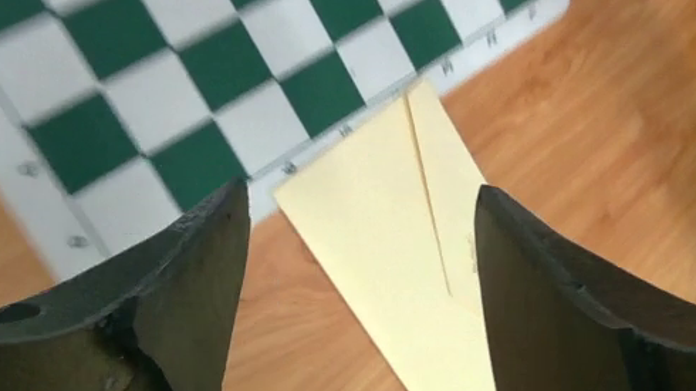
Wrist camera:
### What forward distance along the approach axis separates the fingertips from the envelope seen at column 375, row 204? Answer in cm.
Looks like 9.6 centimeters.

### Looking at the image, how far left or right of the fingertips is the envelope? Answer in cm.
Something like 0.5 centimeters right.

